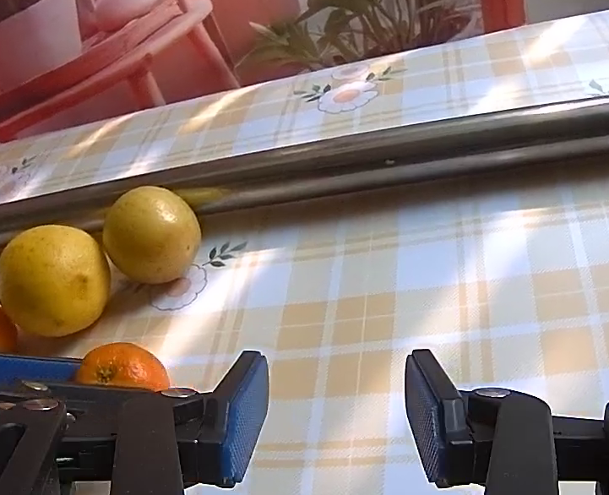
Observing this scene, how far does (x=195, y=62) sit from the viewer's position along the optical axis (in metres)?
0.772

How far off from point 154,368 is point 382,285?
0.102 metres

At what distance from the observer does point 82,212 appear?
0.347 meters

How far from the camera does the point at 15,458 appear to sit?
0.072m

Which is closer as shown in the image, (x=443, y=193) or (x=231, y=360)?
(x=231, y=360)

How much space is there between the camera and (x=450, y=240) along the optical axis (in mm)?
273

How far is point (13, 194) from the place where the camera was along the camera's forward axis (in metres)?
0.442

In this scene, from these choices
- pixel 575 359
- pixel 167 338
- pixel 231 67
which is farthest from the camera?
pixel 231 67

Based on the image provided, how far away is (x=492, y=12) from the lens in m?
0.917

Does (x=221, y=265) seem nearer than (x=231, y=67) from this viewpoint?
Yes

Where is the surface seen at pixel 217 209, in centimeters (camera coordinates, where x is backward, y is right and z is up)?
(-32.6, -4.5, 1.9)

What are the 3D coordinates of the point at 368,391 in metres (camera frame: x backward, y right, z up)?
(-0.232, 0.024, -0.054)

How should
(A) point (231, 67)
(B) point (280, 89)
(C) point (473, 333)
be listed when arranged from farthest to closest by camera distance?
(A) point (231, 67)
(B) point (280, 89)
(C) point (473, 333)

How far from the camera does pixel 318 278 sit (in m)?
0.282

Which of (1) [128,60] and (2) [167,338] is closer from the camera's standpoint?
(2) [167,338]

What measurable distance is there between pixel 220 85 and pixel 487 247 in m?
0.611

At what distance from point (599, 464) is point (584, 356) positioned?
0.461 ft

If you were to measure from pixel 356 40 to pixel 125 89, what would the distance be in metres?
0.332

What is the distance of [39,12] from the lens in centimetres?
64.6

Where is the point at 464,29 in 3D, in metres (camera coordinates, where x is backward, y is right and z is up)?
(-0.906, 0.244, 0.333)

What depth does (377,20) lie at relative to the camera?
847 mm

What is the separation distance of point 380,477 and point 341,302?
0.276 ft

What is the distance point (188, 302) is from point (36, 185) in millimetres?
215
